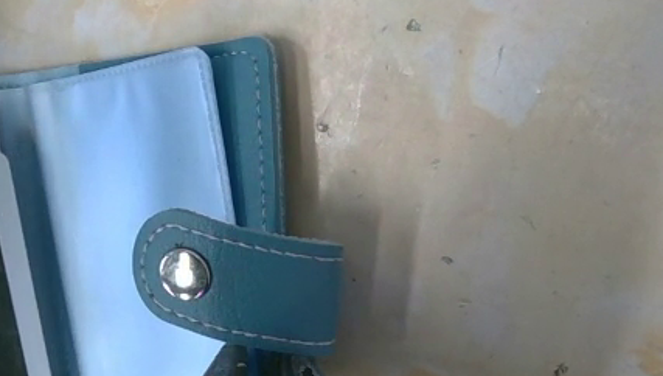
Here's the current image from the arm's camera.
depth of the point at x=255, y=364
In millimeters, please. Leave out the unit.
140
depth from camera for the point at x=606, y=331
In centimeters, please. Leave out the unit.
11.7
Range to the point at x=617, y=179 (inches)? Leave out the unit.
4.5
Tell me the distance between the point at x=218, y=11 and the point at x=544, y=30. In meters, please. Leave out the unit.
0.067
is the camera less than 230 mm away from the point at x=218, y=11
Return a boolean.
true
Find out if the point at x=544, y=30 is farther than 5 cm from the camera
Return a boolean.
true
